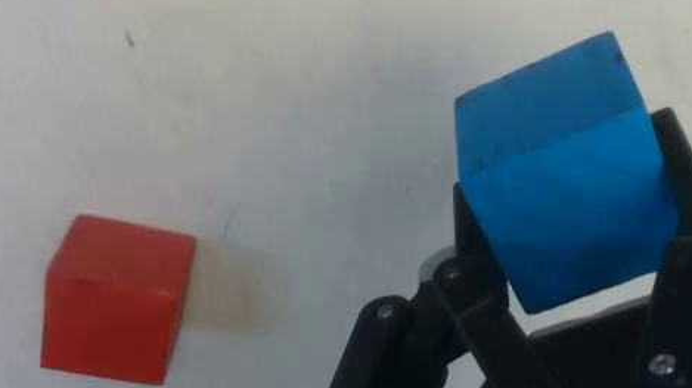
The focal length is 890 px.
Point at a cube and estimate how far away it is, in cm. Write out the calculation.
Pixel: (118, 275)
Edges: (99, 376), (127, 223)
Size in the image = sqrt((127 - 99)**2 + (376 - 223)**2) = 156 px
Real size ~ 6.7 cm
Distance from the camera = focal length * real size / size in the image = 890 * 6.7 / 156 = 38.2 cm
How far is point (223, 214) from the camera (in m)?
0.398
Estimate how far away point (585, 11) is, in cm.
36.2
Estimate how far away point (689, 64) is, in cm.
37.8
